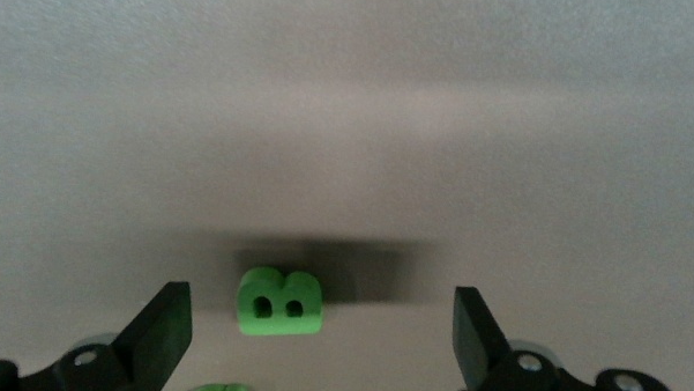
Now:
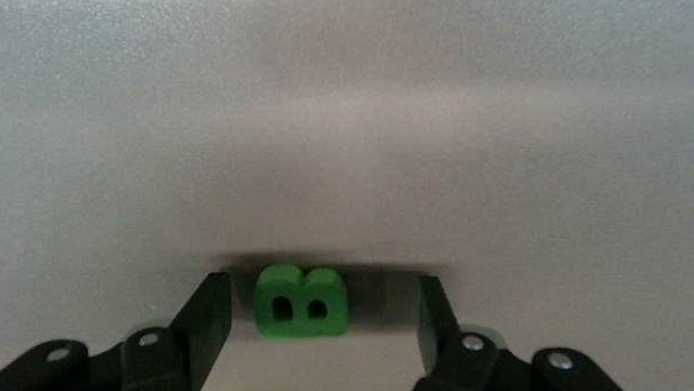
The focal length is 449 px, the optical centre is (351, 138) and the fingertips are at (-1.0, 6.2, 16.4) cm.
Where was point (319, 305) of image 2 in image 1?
[296, 305]
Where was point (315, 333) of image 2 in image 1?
[293, 330]
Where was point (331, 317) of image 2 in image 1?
[307, 316]
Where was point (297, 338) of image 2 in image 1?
[275, 333]
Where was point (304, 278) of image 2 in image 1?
[283, 280]
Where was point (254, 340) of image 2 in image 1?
[235, 334]
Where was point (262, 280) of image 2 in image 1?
[244, 282]
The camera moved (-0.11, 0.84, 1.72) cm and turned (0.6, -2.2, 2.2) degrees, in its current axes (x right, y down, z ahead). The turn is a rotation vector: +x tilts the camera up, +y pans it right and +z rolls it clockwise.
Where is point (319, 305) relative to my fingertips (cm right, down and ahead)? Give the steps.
Match in image 1: (296, 305)
Lens distortion: small
Corrected for the turn = (296, 305) rotated by (-0.6, 2.2, -2.2) degrees = (320, 311)
Parallax in y = 311 - 305 = 6 px, too small to triangulate
Estimated depth ≈ 14.9 cm
Right of the camera = (x - centre x) × depth / focal length = (319 - 351) × 14.9 / 449 = -1.1 cm
Down from the camera = (y - centre y) × depth / focal length = (305 - 138) × 14.9 / 449 = 5.5 cm
From the fingertips = (right, down, depth) - fingertips = (-1.1, 5.5, 14.9) - (-1.0, 6.2, 16.4) = (-0.1, -0.7, -1.5) cm
Between the fingers? yes
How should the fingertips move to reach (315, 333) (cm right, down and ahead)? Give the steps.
Match in image 1: (293, 330)
Lens distortion: small
Corrected for the turn = (293, 330) rotated by (-0.6, 2.2, -2.2) degrees = (318, 337)
Parallax in y = 337 - 333 = 4 px, too small to triangulate
Estimated depth ≈ 14.8 cm
Right of the camera = (x - centre x) × depth / focal length = (315 - 351) × 14.8 / 449 = -1.2 cm
Down from the camera = (y - centre y) × depth / focal length = (333 - 138) × 14.8 / 449 = 6.4 cm
From the fingertips = (right, down, depth) - fingertips = (-1.2, 6.4, 14.8) - (-1.0, 6.2, 16.4) = (-0.2, 0.2, -1.6) cm
Between the fingers? yes
